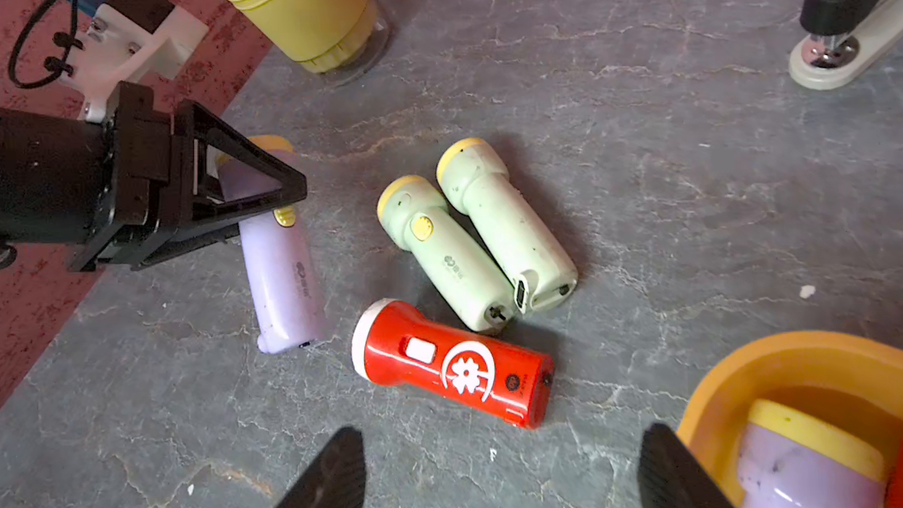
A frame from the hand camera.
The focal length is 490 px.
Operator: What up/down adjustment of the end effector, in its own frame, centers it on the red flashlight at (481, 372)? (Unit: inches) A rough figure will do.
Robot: Down by 4 in.
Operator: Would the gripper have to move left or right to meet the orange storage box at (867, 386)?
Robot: Right!
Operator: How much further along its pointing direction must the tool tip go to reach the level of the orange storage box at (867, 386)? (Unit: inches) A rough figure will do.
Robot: Approx. 3 in.
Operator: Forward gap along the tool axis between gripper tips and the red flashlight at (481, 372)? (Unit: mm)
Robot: 129 mm.
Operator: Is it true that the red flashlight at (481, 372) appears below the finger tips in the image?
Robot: No.
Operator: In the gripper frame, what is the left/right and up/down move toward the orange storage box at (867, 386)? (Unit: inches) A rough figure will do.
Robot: Right by 5 in, down by 2 in.
